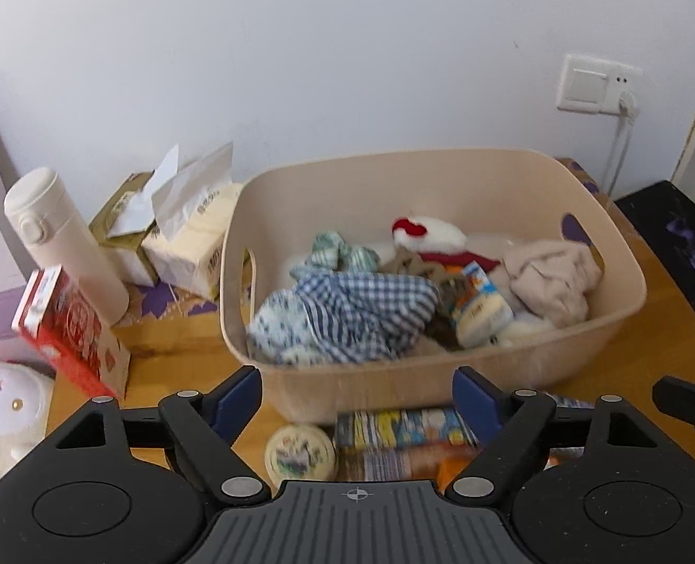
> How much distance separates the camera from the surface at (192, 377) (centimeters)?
about 31.7 centimeters
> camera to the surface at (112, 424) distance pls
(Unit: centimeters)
about 7.9 centimeters
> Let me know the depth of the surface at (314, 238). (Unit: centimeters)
about 38.6 centimeters
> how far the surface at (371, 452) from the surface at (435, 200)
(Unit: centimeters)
about 24.2 centimeters
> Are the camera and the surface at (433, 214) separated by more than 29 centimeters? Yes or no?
yes
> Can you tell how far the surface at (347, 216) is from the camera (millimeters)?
about 378 millimeters
